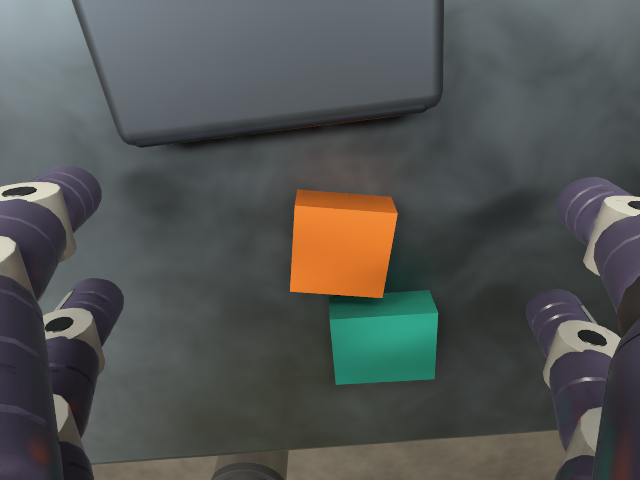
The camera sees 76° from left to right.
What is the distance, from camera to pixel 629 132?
0.667ft

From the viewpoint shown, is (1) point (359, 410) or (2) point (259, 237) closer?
(2) point (259, 237)

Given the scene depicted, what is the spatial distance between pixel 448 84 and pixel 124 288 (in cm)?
21.2

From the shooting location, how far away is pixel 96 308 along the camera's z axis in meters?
0.19

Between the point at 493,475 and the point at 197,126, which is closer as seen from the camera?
the point at 197,126

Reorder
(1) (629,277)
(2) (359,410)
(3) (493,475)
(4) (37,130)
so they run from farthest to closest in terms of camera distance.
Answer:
1. (3) (493,475)
2. (2) (359,410)
3. (4) (37,130)
4. (1) (629,277)

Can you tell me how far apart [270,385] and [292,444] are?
0.206ft

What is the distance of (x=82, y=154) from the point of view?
0.21m

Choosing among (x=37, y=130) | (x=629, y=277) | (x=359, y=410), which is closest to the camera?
(x=629, y=277)

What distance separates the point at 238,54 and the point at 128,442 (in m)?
0.29

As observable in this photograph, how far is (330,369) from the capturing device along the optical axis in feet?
0.91

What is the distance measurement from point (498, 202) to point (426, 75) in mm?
85

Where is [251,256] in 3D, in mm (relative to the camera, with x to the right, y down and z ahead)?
(-39, 9, 237)

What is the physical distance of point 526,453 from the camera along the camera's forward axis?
1.65 meters

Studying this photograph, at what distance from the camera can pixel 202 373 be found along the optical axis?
28.0cm

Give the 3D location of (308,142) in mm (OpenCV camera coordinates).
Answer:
(-6, -49, 207)

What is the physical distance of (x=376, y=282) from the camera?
21.9cm

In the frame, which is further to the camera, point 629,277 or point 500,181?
point 500,181

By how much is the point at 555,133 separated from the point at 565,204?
0.148 feet

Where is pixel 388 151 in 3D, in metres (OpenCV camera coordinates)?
(0.035, -0.045, 0.209)

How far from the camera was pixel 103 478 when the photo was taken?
1.75 m

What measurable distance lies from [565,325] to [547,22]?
13.3 centimetres

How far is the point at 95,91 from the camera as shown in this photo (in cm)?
19.7
